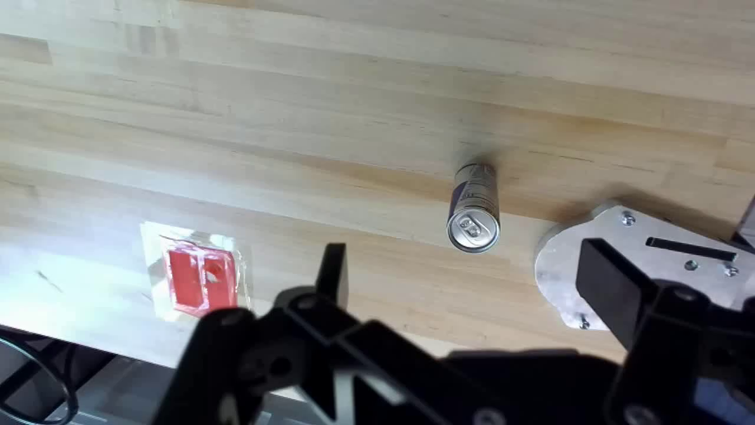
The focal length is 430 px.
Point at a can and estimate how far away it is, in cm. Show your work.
Location: (473, 226)
Edge pixels: (450, 208), (498, 208)
Size in the image = 498 − 450 = 48 px
Physical size ≈ 5.0 cm
Depth = focal length × physical size / size in the image = 430 × 5.0 / 48 = 44.8 cm
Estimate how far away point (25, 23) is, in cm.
60.6
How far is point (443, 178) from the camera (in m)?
0.563
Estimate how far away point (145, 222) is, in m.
0.716
